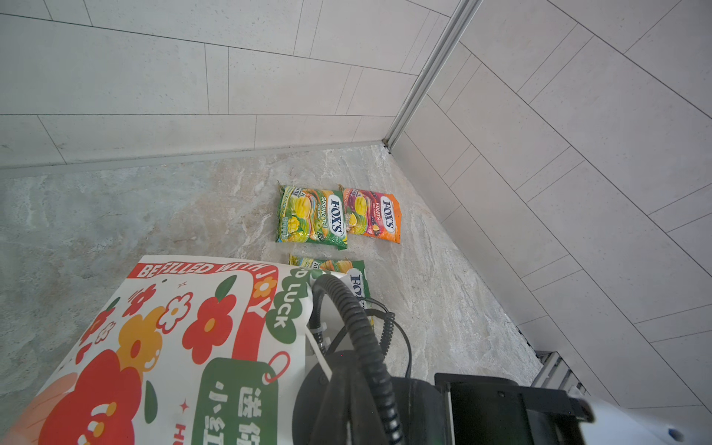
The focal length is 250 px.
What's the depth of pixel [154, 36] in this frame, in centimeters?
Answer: Approximately 36.6 cm
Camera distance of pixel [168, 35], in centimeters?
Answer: Approximately 37.3 cm
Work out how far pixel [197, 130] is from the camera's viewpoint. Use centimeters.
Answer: Approximately 50.5 cm
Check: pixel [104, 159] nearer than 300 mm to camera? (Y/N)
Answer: N
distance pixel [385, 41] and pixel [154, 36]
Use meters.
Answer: Approximately 0.449 m
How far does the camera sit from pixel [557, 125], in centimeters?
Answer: Approximately 52.1 cm
